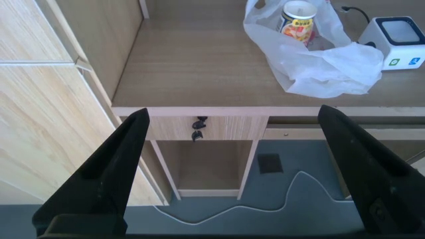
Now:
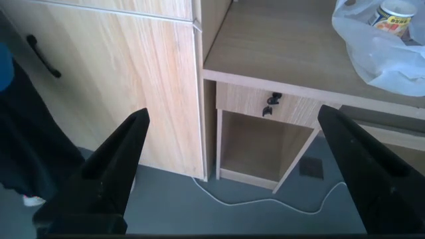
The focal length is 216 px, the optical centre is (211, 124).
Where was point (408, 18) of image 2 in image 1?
[310, 20]
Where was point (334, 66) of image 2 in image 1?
[254, 76]
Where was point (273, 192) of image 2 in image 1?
[237, 198]
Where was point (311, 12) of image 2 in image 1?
[227, 19]
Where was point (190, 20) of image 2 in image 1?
[71, 61]
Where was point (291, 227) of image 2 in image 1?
[261, 230]
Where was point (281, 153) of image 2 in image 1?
[236, 158]
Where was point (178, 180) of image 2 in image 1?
[139, 211]
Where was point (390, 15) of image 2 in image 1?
[293, 19]
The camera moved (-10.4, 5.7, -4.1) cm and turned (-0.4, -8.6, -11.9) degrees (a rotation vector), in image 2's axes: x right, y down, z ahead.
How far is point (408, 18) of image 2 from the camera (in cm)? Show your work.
Match in image 1: (310, 20)
Lens distortion: too large to triangulate
Depth by eye ≈ 44.1 cm
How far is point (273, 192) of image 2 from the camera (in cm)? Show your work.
Match in image 1: (237, 198)
Lens distortion: small
Without the rotation = (237, 198) rotated by (0.4, 8.6, 11.9) degrees = (254, 205)
Disparity in x = 254 − 273 = -19 px
Pixels from centre = 254 − 211 = 43 px
Depth = (focal length × move right − pixels from centre × move ahead) / disparity = (216 × (-10.4) − 43 × (-4.1)) / (-19) = (-2246.4 − (-176.3)) / (-19) = -2070.1 / (-19) = 109.0 cm
